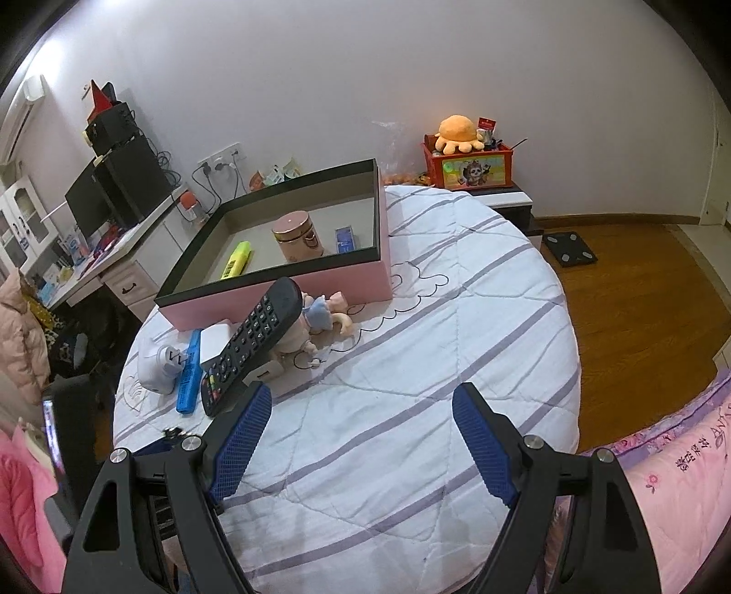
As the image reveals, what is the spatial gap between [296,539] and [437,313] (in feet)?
0.68

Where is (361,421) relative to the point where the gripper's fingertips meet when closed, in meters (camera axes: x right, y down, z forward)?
(-0.001, 0.040, 0.059)

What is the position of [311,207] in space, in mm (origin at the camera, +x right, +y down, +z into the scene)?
(-79, -169, 428)

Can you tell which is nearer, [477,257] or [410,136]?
[477,257]

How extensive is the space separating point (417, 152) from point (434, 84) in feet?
1.07

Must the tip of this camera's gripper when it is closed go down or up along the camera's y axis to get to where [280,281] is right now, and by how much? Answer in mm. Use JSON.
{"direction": "up", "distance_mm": 61}

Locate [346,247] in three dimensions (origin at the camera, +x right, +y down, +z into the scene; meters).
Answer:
(-0.015, -0.072, 0.303)

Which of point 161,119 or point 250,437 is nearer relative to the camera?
point 250,437

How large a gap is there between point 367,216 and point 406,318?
0.19 metres

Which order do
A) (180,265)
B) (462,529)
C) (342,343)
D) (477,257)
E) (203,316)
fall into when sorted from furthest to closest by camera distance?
(180,265), (203,316), (477,257), (342,343), (462,529)

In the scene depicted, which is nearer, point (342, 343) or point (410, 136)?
point (342, 343)

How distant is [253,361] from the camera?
0.21 meters

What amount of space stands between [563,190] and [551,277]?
4.564 ft

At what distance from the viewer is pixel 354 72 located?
0.80 meters

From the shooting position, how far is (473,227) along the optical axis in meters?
0.30

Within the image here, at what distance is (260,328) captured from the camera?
0.688ft

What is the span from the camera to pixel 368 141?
1.03 metres

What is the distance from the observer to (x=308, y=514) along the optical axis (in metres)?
0.15

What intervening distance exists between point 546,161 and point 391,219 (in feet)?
4.10

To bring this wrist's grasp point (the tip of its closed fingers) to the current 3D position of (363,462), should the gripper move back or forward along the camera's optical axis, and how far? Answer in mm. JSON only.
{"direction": "forward", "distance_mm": 39}

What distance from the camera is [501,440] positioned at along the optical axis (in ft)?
0.24

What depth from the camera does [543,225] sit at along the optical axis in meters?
1.27

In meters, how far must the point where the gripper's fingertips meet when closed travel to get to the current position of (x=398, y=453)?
0.07

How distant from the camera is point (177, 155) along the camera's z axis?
1017mm

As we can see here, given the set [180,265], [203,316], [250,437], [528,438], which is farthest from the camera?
[180,265]

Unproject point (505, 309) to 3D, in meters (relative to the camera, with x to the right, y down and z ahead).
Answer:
(0.123, -0.003, 0.217)

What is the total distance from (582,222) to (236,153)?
1.90 m
